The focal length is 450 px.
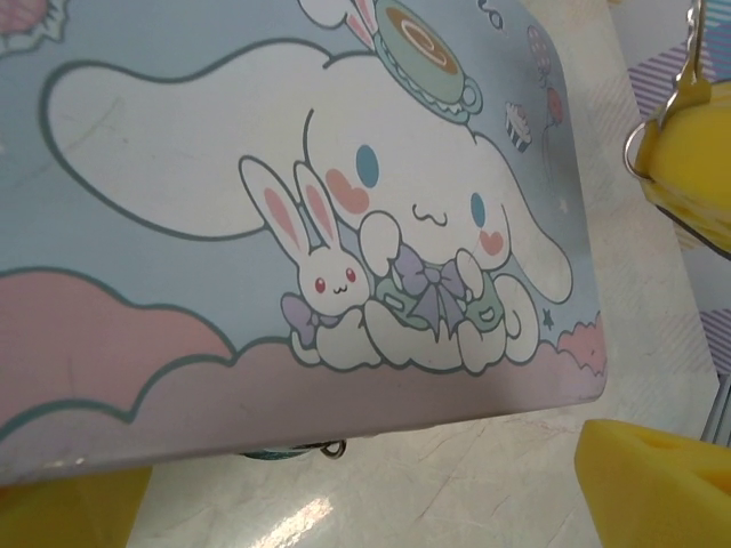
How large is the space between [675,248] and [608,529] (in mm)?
574

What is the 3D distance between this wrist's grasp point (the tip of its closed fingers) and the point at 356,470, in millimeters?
73

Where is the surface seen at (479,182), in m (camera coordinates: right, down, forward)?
(0.028, -0.022, 0.105)

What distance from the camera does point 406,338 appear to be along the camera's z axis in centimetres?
7.9

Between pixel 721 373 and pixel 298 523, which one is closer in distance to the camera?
pixel 298 523

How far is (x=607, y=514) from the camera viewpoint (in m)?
0.084

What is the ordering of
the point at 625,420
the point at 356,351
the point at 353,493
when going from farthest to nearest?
the point at 625,420 → the point at 353,493 → the point at 356,351

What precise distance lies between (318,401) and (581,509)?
26.4 centimetres

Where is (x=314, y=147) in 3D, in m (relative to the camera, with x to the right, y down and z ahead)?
(-0.007, -0.021, 0.073)

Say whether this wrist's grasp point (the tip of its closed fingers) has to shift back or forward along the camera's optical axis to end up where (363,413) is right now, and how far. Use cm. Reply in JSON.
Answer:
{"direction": "back", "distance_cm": 2.3}

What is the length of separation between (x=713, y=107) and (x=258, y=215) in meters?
0.099

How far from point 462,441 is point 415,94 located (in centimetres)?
15.7

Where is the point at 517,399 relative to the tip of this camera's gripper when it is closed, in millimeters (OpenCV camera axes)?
(35, -8, 7)

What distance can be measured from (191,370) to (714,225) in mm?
121

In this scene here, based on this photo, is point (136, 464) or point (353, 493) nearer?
point (136, 464)

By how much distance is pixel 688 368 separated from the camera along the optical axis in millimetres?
473

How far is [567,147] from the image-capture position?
0.147 metres

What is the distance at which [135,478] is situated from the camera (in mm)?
89

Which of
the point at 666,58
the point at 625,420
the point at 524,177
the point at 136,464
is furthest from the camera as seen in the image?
the point at 666,58

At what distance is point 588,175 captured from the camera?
384 mm

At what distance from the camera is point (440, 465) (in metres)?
0.187

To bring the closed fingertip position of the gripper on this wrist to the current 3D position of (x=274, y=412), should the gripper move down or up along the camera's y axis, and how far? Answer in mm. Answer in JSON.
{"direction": "up", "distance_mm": 17}

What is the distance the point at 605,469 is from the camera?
8.4 centimetres

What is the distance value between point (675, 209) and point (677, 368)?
0.425 metres

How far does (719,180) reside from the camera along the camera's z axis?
0.096 metres

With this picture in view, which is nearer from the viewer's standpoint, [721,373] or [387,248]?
[387,248]

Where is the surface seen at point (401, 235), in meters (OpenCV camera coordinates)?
(0.008, -0.007, 0.084)
